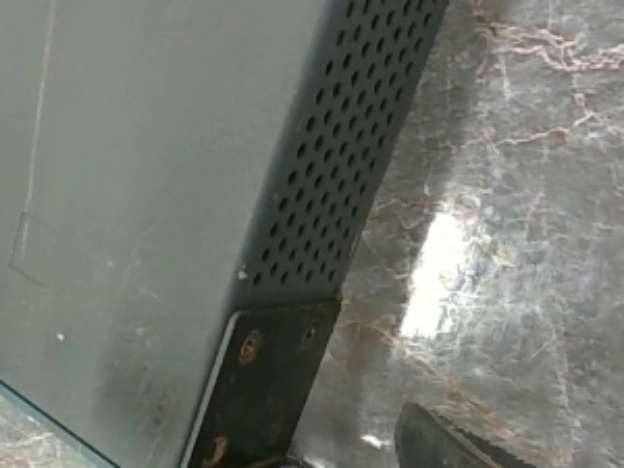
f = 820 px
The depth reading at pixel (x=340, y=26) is six inches.
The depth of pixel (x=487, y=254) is seven inches.
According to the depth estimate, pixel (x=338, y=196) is seven inches from the camera.
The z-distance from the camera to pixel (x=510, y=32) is seven inches.
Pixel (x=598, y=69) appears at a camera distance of six inches.
